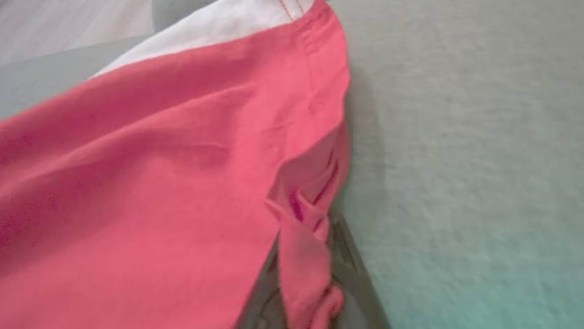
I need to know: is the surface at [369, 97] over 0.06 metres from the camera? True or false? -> true
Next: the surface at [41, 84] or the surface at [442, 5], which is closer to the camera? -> the surface at [442, 5]
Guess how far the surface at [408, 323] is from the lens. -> approx. 0.077 metres
